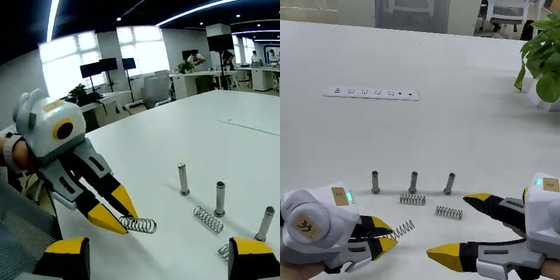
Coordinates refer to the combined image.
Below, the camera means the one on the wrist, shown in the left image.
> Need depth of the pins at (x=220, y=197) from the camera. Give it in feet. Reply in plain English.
The range from the camera to the pins at (x=220, y=197) is 0.7 ft.
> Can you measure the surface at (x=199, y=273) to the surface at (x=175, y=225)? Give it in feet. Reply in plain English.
A straight line from the surface at (x=199, y=273) to the surface at (x=175, y=225) would be 0.3 ft long.
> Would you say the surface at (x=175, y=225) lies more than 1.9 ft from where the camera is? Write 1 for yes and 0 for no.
0
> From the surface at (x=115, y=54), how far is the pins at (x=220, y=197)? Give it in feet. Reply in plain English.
Between the surface at (x=115, y=54) and the pins at (x=220, y=197), the distance is 16.4 ft.
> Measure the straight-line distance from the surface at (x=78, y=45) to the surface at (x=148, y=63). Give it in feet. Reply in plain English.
Going straight from the surface at (x=78, y=45) to the surface at (x=148, y=63) covers 7.1 ft.
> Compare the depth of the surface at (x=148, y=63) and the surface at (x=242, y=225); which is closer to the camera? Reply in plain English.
Checking the surface at (x=148, y=63) against the surface at (x=242, y=225), the one with less depth is the surface at (x=242, y=225).
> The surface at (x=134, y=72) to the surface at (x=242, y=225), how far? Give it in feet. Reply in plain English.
The real-world distance between the surface at (x=134, y=72) and the surface at (x=242, y=225) is approximately 16.7 ft.
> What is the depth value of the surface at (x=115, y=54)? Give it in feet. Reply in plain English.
The surface at (x=115, y=54) sits 14.7 ft from the camera.
